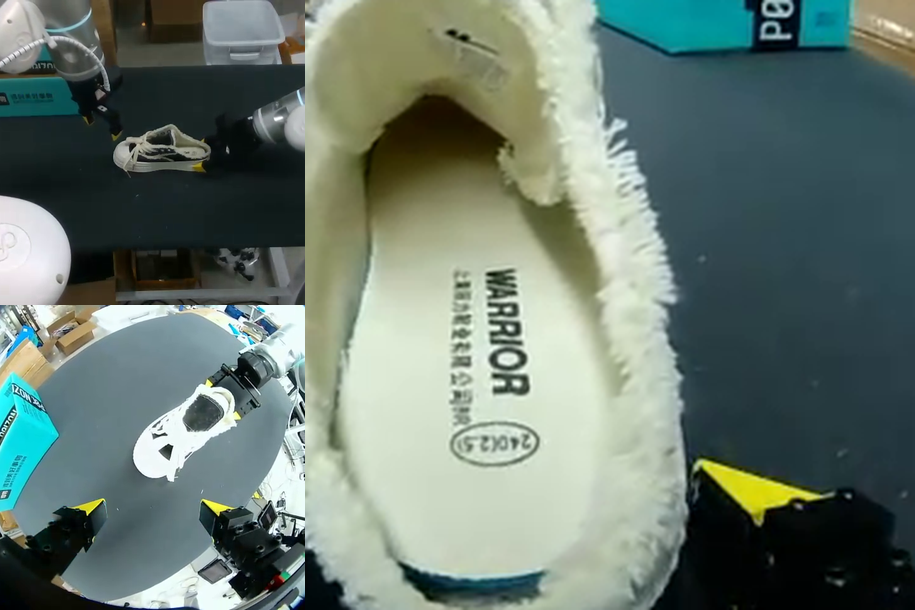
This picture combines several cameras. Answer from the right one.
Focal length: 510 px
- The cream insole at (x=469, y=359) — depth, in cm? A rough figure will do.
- 10 centimeters
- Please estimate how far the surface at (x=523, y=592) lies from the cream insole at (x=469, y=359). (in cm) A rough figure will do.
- 5 centimeters
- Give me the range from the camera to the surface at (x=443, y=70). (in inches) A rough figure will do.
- 4 inches
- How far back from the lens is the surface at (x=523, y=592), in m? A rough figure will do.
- 0.06 meters
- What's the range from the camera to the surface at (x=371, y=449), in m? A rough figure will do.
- 0.08 meters
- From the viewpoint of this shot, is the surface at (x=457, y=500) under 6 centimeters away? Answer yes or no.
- no
